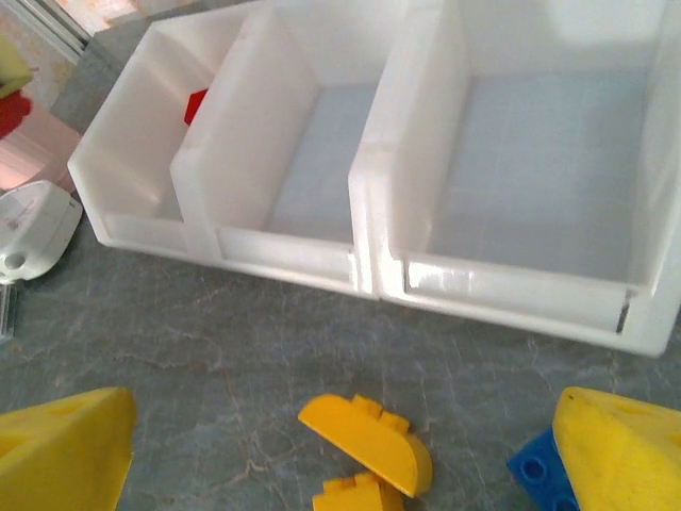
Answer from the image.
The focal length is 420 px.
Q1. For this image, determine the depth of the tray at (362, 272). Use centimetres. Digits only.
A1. 21.0

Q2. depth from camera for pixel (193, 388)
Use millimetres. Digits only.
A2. 271

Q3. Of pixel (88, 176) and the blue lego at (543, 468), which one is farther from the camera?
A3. pixel (88, 176)

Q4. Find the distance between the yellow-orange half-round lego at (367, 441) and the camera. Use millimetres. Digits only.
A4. 185

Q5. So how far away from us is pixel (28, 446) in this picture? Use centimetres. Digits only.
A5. 6.6

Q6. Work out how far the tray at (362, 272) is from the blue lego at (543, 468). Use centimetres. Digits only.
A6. 11.3

